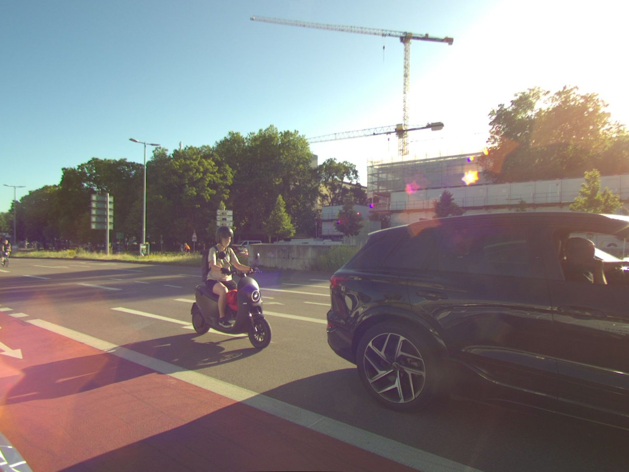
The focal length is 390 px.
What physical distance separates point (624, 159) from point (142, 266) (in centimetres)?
5941

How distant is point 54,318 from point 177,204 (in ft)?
195

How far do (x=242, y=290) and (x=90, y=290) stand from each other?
329 inches

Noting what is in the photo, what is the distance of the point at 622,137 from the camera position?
4806 centimetres

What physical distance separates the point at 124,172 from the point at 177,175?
56.9ft

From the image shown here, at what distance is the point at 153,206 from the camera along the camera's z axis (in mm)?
58434

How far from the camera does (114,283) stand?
550 inches

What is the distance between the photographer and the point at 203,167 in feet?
204

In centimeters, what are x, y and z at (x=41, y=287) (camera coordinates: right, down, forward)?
(-926, 169, 1288)

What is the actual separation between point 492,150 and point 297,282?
57.5 meters

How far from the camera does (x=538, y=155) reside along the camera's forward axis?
50437 millimetres

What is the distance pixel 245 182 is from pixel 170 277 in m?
63.1

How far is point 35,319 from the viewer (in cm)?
746

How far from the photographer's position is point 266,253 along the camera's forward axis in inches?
708

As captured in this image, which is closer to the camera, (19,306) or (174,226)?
(19,306)

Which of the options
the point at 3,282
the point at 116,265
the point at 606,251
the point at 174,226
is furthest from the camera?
the point at 174,226

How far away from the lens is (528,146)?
52.2 metres

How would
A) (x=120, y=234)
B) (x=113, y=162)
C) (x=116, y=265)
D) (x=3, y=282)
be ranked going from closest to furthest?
(x=3, y=282) < (x=116, y=265) < (x=120, y=234) < (x=113, y=162)

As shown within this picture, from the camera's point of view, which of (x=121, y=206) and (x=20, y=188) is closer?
(x=20, y=188)

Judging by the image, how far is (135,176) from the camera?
7490 centimetres

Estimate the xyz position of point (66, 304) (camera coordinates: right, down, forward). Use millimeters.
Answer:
(-6042, 1613, 9272)

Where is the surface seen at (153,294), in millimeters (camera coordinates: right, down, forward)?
(-4521, 1586, 10774)

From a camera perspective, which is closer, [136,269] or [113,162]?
[136,269]
